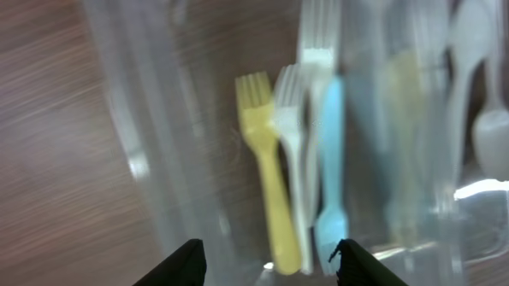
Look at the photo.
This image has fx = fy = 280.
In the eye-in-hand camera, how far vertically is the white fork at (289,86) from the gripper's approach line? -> up by 2.6 centimetres
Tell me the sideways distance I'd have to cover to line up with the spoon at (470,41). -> right by 15.5 centimetres
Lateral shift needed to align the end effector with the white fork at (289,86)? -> right by 1.2 centimetres
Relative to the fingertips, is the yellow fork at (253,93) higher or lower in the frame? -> higher
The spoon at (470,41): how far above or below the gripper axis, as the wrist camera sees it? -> up by 5.7 centimetres
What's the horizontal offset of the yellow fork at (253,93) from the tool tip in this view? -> left by 1.5 centimetres
